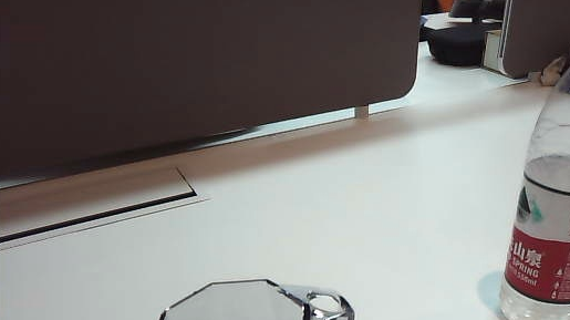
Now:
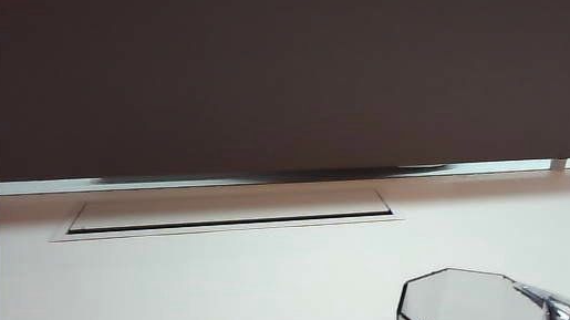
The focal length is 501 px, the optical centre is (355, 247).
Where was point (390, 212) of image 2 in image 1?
[193, 192]
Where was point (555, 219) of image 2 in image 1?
[358, 173]
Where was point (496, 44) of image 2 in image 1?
out of view
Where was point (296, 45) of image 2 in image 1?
[39, 20]
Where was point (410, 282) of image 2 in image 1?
[169, 310]
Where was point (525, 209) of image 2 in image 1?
[331, 166]
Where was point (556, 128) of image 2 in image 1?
[352, 77]
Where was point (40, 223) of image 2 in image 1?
out of view
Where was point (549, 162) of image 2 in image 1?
[353, 110]
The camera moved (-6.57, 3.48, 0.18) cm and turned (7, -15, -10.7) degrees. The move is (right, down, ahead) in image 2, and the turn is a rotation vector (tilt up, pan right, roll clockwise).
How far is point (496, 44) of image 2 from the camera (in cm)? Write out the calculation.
Match in image 1: out of view, so can't triangulate
Depth ≈ 67.9 cm
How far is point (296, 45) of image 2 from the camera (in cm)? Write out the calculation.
Match in image 1: (39, 20)
Lens distortion: small
Corrected for the turn = (39, 20) rotated by (-7, 15, 10.7) degrees = (243, 74)
Disparity in x = 243 - 296 = -53 px
Pixels from centre = 243 - 355 = -112 px
Depth = (focal length × move right - pixels from centre × move ahead) / disparity = (501 × (-6.57) - (-112) × 0.18) / (-53) = (-3291.57 - (-20.16)) / (-53) = -3271.41 / (-53) = 61.7 cm
